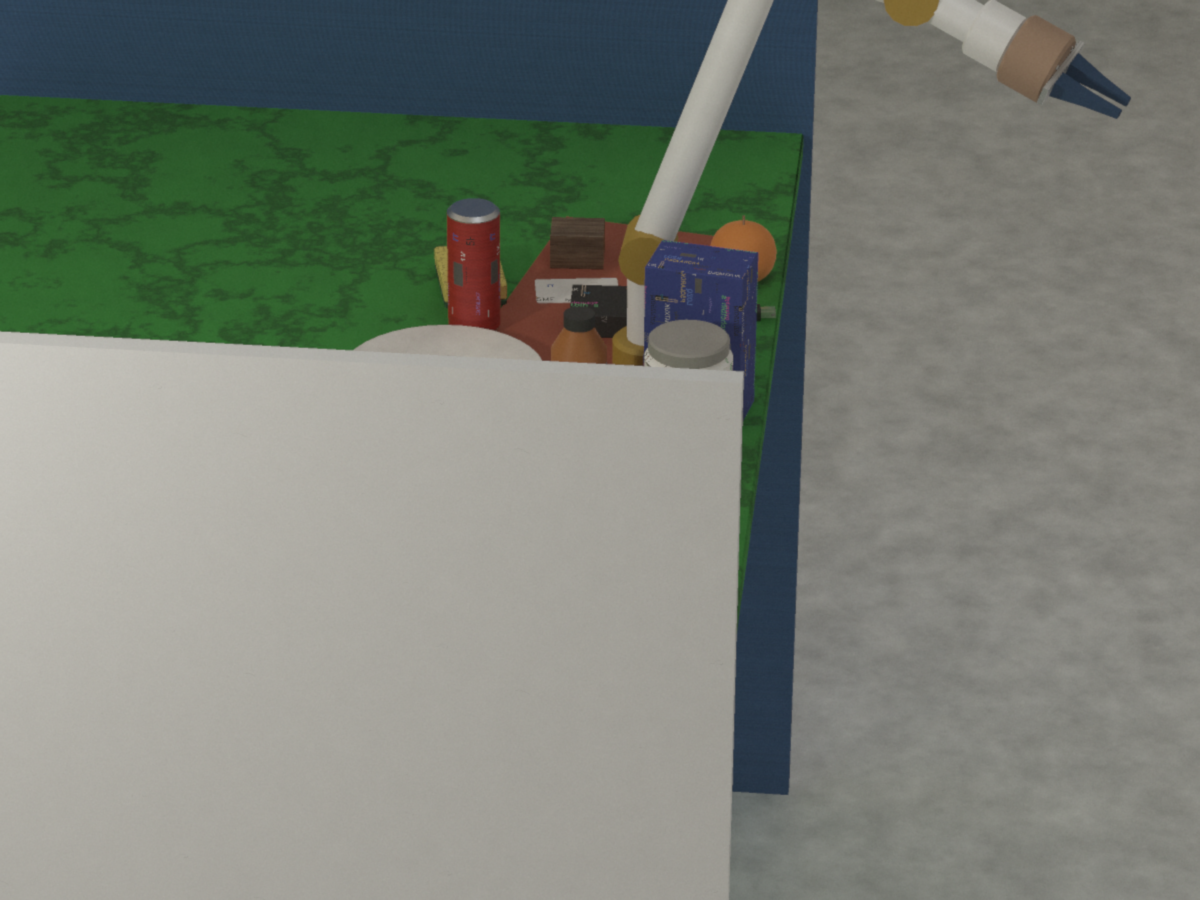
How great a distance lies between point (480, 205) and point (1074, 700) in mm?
1455

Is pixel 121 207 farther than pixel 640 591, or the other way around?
pixel 121 207

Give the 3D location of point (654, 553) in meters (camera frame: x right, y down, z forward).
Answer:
(0.045, 0.086, 3.137)

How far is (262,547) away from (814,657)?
6.336ft

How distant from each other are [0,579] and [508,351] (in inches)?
29.12

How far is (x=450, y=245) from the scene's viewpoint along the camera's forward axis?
12.481 feet

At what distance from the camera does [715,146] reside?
13.981ft

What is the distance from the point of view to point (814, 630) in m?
5.07

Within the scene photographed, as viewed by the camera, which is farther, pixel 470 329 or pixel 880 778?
pixel 880 778

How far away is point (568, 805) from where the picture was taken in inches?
128.61

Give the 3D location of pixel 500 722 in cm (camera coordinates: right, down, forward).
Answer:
(-8.5, 23.2, 323.3)

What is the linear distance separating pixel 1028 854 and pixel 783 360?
69.5 centimetres

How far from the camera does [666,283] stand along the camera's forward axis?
362.1 centimetres

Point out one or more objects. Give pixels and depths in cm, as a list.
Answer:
- can (474, 264): 380.0 cm

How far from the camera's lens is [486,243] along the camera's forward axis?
3793mm

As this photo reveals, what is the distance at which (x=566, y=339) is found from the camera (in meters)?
3.62

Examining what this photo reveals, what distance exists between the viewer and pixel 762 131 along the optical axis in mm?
4298
